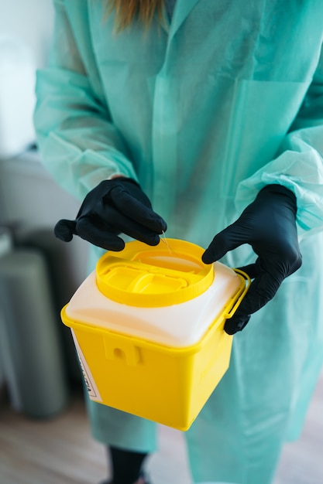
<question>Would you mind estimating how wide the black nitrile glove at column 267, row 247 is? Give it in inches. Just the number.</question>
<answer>4.0</answer>
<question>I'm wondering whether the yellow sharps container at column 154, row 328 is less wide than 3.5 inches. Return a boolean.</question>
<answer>False</answer>
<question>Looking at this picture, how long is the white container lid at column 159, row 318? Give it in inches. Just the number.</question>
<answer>7.1</answer>
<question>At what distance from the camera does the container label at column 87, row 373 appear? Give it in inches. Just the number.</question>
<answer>34.1</answer>
